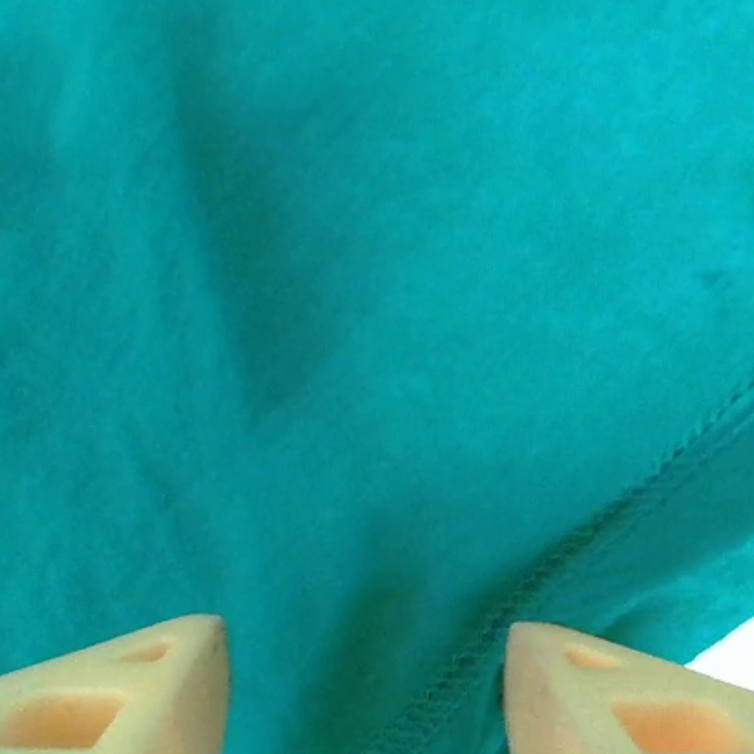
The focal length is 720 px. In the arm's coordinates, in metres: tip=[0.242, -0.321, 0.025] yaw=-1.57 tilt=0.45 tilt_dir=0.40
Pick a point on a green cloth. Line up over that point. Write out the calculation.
Green cloth: at (384, 305)
Spot straight below the gripper: (379, 630)
Offset right in the picture ≈ 0.001 m
Offset up in the picture ≈ 0.046 m
Picture right, in the arm's axes = (cos(yaw), sin(yaw)) = (cos(-1.57), sin(-1.57)) = (0.001, -1.000)
Picture up, in the arm's axes = (-sin(yaw), cos(yaw)) = (1.000, 0.001)
Move = offset right × picture right + offset up × picture up = 0.001 × (0.001, -1.000) + 0.046 × (1.000, 0.001) = (0.046, -0.001) m
Target = tip + move = (0.242, -0.321) + (0.046, -0.001) = (0.288, -0.322) m
Distance to move = √(0.046² + (-0.001)²) = 0.046 m
Lined up before the move (within 0.02 m)? 0.046 ≥ 0.02, so no
